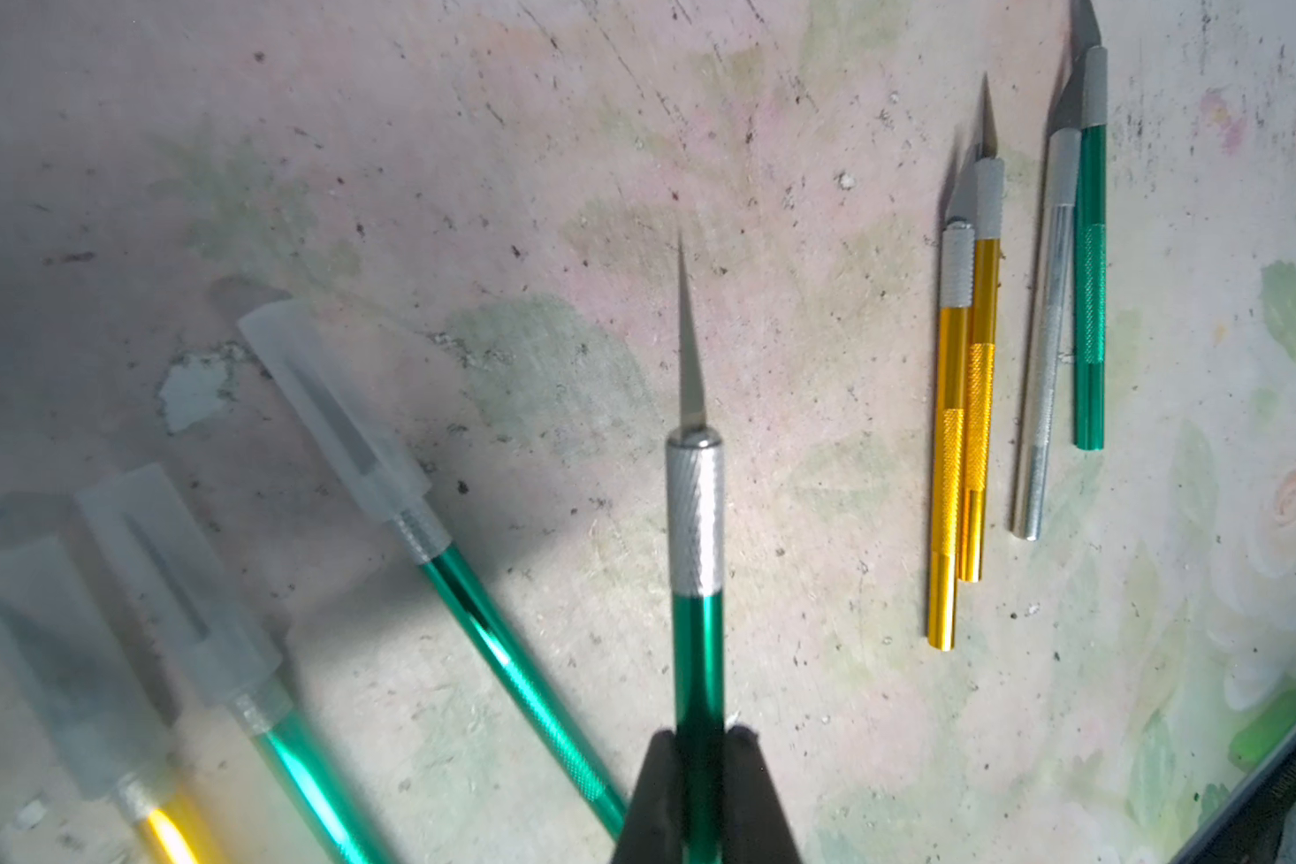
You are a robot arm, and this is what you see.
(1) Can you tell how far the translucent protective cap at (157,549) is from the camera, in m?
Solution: 0.101 m
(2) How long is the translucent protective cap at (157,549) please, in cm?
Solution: 4.1 cm
